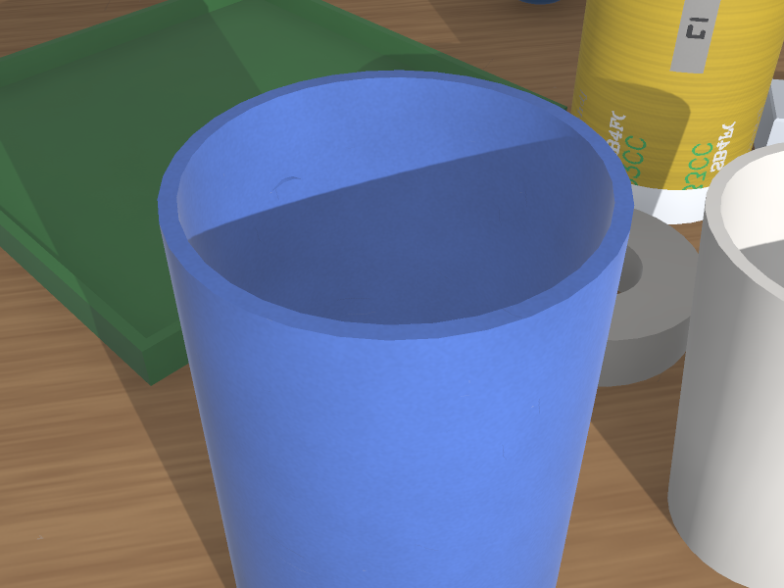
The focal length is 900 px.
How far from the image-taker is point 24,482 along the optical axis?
0.242 meters

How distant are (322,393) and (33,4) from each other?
16.94 inches

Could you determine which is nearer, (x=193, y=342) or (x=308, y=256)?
(x=193, y=342)

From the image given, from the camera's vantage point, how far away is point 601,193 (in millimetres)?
153

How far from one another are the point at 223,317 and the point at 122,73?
0.320m

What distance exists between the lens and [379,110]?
0.178m

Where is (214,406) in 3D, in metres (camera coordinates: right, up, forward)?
(-0.029, -0.018, 0.148)

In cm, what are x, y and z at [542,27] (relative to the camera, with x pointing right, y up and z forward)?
(7.6, 13.4, 45.5)

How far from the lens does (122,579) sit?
220mm

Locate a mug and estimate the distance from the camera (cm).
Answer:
(396, 405), 12.7 cm

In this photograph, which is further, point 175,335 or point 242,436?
point 175,335

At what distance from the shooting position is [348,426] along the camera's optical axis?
0.131 metres

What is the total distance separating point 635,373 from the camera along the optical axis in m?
0.266

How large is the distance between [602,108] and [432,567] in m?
0.206

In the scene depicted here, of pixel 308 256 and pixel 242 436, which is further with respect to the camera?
pixel 308 256

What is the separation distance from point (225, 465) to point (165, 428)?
0.105 m

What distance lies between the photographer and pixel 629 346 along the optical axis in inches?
10.14

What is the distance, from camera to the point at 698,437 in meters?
0.202
